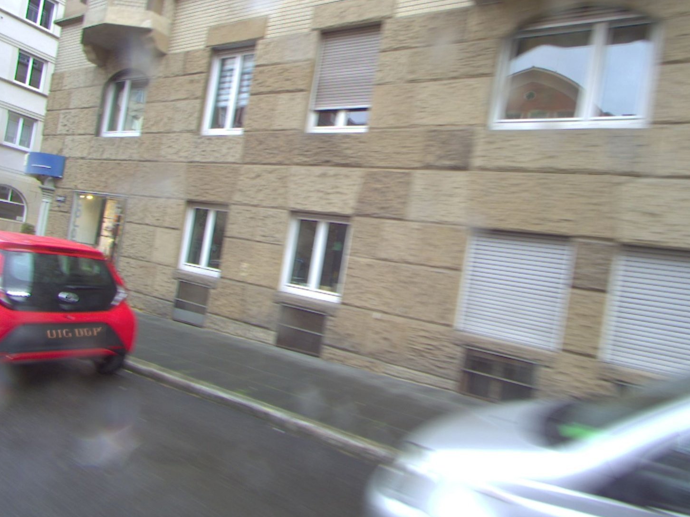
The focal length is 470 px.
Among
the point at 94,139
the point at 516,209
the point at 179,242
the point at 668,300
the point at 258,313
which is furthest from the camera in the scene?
the point at 94,139

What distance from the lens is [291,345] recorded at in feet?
27.1

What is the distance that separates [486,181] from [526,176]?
546mm

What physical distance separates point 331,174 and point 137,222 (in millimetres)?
5467

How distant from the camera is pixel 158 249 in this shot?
1054 centimetres

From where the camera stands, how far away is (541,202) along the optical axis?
593 centimetres

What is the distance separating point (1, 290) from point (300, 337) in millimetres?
4421

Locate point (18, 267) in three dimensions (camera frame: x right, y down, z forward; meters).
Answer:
(-3.14, 0.10, 4.83)

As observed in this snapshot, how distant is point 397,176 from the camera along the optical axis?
722cm

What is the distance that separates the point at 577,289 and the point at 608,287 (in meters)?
0.36

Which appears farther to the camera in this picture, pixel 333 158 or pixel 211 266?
pixel 211 266

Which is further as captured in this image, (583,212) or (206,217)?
(206,217)

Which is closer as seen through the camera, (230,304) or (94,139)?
(230,304)

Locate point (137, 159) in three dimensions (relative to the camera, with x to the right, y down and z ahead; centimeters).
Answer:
(-476, -218, 1139)

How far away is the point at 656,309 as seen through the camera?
514cm

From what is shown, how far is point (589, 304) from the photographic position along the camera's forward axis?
546 centimetres

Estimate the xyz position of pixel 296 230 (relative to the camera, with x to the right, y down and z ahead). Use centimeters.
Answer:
(-85, -47, 856)

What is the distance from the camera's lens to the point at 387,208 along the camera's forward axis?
7.29m

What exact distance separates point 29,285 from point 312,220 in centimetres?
444

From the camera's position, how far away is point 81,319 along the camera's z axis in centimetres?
510

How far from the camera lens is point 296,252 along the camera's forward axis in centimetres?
840

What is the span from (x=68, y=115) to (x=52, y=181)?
1.76m

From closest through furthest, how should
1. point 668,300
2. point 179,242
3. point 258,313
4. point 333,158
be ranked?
point 668,300 < point 333,158 < point 258,313 < point 179,242
